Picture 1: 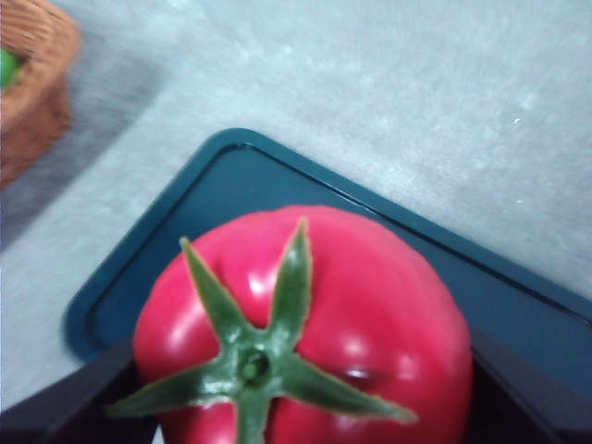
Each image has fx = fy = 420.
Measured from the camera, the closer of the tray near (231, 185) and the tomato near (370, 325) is the tomato.
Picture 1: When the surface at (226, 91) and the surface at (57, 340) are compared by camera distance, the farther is the surface at (226, 91).
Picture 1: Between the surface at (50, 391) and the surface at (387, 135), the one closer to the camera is the surface at (50, 391).
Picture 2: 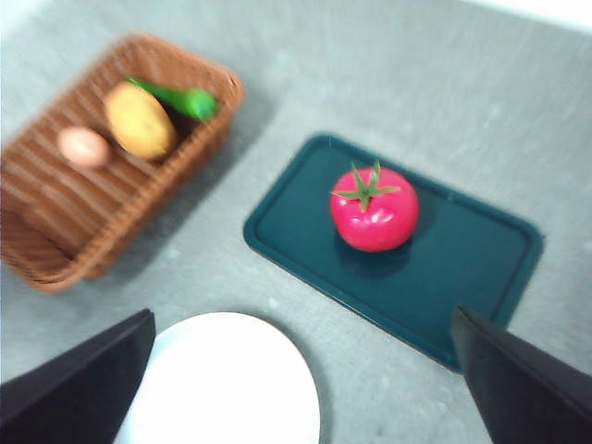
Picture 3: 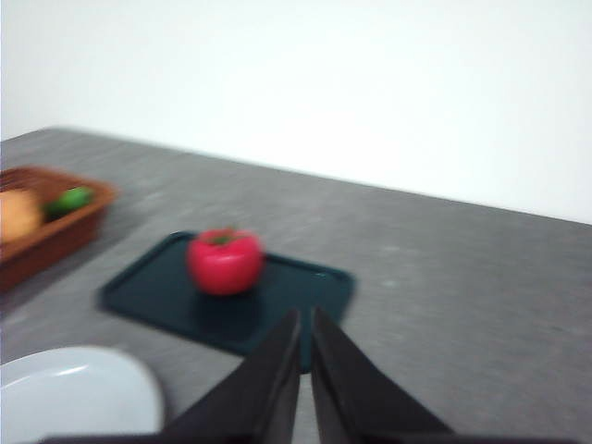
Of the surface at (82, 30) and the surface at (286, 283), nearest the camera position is the surface at (286, 283).
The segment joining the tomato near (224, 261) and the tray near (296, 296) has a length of 9.6 cm.
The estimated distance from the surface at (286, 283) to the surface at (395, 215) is 25.3 cm.
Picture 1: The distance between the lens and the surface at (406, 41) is 30.7 cm.
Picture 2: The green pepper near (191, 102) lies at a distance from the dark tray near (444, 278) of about 31.0 cm.
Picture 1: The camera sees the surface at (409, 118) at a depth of 27.8 cm.
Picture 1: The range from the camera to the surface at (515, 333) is 21.5 cm.
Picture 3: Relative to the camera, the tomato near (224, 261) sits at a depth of 44.3 cm.
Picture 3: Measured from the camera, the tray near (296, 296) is 48.2 cm away.
